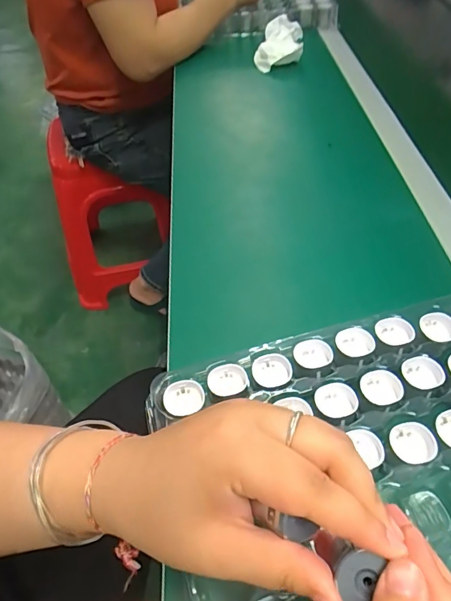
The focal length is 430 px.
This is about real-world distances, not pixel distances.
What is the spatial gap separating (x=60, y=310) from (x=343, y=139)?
41.97 inches

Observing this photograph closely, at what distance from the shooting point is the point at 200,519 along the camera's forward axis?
0.590ft

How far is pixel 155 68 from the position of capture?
790 millimetres

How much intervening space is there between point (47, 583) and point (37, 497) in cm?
23.3

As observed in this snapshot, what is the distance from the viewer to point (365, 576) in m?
0.17

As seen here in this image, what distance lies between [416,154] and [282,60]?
29.1 centimetres

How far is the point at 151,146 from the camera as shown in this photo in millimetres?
955

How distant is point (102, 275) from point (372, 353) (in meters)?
1.09

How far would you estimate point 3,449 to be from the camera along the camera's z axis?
0.840 feet

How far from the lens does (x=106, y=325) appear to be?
4.538 feet

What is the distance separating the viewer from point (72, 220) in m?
1.17

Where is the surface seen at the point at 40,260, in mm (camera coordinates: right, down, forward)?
(-652, -143, 1503)

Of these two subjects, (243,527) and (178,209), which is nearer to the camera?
(243,527)

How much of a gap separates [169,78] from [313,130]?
352 millimetres

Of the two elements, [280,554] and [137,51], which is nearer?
[280,554]

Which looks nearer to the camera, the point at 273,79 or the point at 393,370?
the point at 393,370

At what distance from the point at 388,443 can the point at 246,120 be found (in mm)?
491

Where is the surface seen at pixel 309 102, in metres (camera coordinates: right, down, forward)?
(0.135, -0.320, 0.687)

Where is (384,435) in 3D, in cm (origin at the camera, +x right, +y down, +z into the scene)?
(11.1, 9.4, 29.7)

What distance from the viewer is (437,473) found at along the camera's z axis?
27.9 cm

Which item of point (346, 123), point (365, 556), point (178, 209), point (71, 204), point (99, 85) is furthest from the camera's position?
point (71, 204)

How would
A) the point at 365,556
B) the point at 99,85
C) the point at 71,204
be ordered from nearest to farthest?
the point at 365,556, the point at 99,85, the point at 71,204

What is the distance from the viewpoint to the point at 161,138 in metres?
0.94
